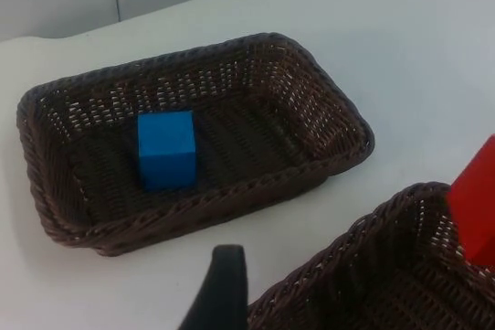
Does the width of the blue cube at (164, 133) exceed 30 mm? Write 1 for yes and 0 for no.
1
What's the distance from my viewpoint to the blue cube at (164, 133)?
~495 mm.
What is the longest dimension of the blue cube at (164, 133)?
~69 mm.
